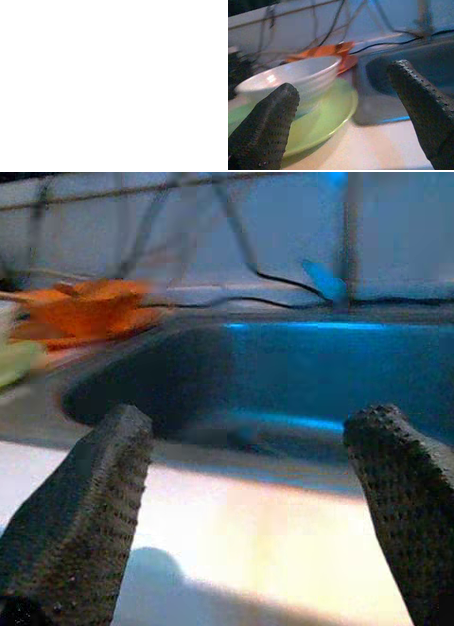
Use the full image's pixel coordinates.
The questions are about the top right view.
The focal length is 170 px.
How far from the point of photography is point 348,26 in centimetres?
63.1

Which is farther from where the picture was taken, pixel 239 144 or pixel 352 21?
pixel 352 21

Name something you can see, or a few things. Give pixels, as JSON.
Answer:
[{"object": "bowl", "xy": [292, 77]}]

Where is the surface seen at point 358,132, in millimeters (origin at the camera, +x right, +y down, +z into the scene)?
(22, 60, 220)

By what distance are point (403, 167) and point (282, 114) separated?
13.7 centimetres

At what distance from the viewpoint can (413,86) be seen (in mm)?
82

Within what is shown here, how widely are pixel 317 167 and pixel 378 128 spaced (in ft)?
0.283

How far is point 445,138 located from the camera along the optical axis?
0.063 m

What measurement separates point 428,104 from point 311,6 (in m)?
0.622

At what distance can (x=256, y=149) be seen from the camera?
6.1 cm

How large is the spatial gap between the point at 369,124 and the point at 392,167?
0.231ft

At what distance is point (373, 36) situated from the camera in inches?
25.37

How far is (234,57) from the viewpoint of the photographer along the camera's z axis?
2.044 ft

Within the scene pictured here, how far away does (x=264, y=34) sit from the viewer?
2.172 feet

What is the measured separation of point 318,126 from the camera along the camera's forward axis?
0.766ft

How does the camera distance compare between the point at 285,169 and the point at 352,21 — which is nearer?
the point at 285,169

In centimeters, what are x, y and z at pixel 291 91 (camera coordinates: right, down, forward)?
(-2.9, 0.4, 9.9)
